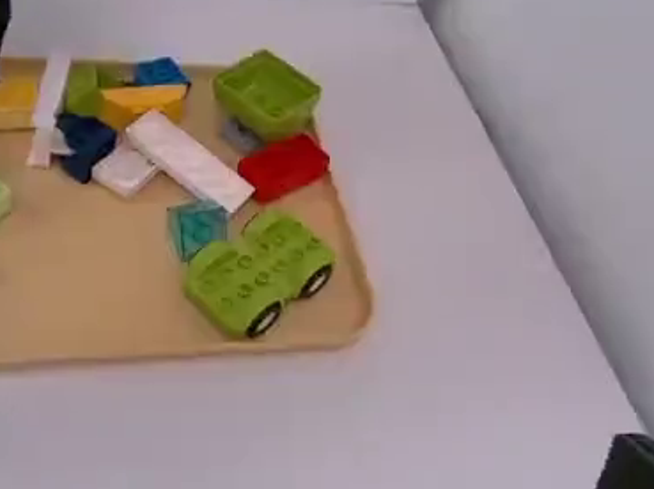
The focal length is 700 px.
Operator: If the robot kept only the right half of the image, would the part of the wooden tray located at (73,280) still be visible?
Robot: no
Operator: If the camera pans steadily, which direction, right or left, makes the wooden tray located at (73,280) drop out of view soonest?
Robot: right
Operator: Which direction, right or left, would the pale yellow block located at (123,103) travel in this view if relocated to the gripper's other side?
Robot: right
